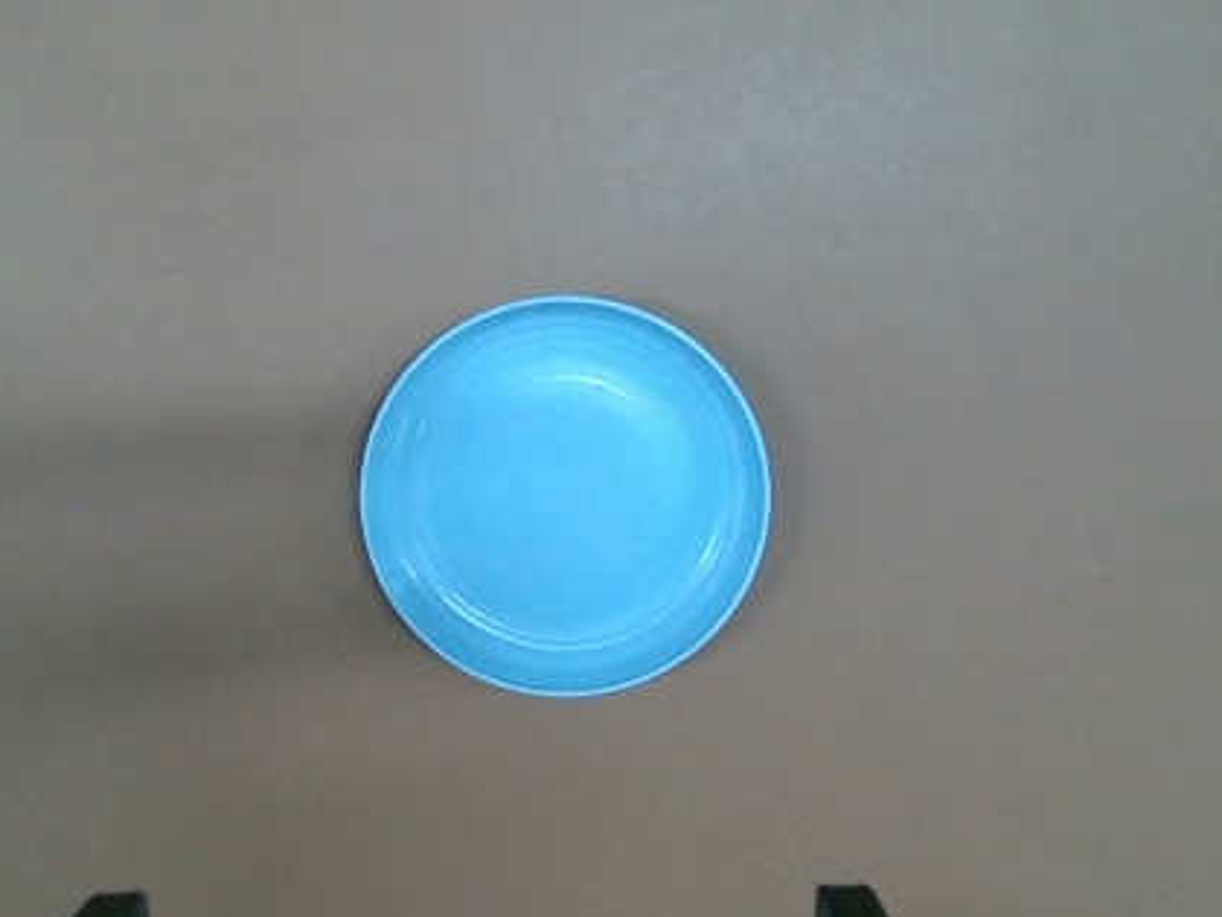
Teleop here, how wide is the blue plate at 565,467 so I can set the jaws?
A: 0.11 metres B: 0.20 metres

B

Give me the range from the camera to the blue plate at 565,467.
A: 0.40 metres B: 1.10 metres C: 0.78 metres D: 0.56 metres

D

